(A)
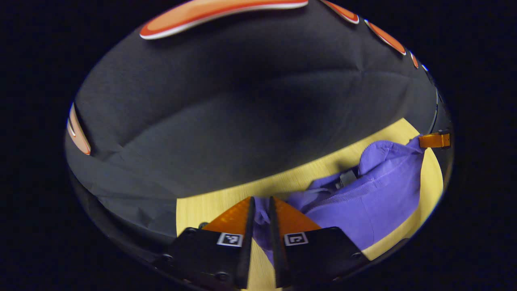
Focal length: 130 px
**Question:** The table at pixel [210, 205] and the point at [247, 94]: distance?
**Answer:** About 418 mm.

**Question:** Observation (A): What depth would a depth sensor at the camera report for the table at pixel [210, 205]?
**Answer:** About 389 mm.

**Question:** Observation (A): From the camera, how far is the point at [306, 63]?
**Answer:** About 113 mm.

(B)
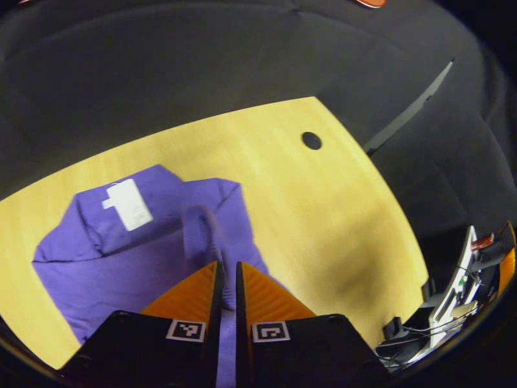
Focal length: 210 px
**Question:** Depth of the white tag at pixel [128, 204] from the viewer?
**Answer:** About 310 mm.

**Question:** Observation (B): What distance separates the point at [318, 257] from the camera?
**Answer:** About 364 mm.

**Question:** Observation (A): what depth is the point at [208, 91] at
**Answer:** About 124 mm.

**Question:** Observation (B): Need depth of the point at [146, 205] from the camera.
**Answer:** About 318 mm.

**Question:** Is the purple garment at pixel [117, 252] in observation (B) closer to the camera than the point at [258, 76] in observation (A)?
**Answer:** No.

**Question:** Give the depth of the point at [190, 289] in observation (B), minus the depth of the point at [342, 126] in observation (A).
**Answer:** -143 mm.

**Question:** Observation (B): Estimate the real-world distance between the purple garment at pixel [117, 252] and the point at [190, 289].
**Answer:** About 267 mm.

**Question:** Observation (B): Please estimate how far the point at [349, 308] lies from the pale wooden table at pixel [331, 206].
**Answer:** About 263 mm.

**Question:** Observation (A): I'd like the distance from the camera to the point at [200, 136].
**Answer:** About 179 mm.

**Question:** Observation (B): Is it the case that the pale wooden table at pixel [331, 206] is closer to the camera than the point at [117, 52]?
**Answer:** No.

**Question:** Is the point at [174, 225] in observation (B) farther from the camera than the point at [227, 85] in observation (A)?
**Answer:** Yes.

